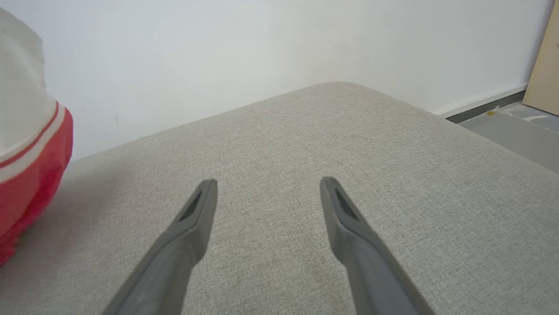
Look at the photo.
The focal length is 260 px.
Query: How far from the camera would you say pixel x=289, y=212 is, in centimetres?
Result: 22.2 centimetres
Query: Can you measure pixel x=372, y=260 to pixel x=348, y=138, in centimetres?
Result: 25.0 centimetres
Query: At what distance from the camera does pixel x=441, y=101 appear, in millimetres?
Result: 821 millimetres
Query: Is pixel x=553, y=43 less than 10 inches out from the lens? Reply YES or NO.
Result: NO
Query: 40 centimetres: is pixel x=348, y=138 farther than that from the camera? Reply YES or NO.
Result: NO
